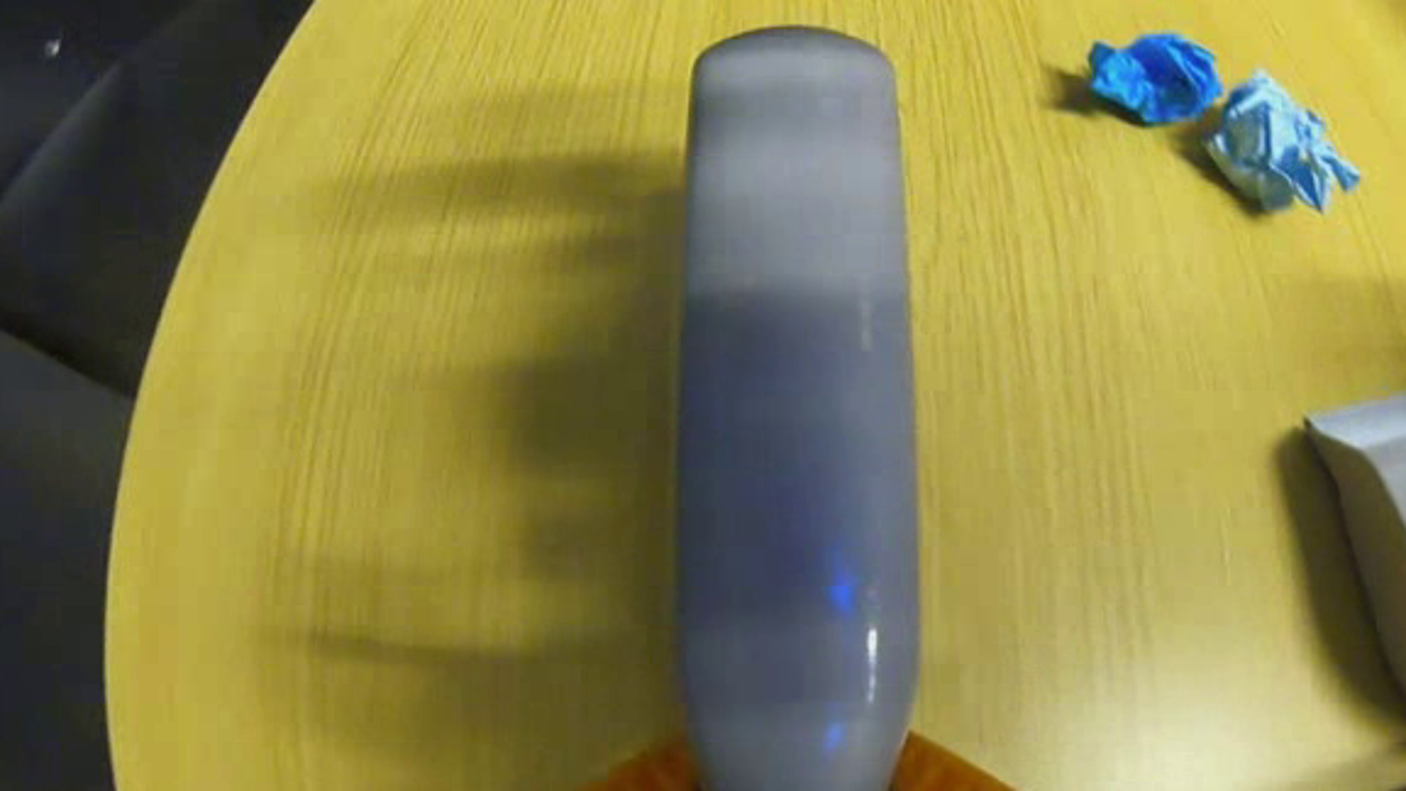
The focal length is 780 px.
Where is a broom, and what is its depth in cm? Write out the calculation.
Pixel: (796, 421)
Edges: (677, 639), (919, 639)
Span in the image = 919 - 677 = 242 px
True span ≈ 3.4 cm
Distance = focal length × true span / span in the image = 780 × 3.4 / 242 = 11.0 cm
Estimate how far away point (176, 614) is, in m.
0.18
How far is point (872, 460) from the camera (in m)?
0.11
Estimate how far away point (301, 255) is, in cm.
22.2
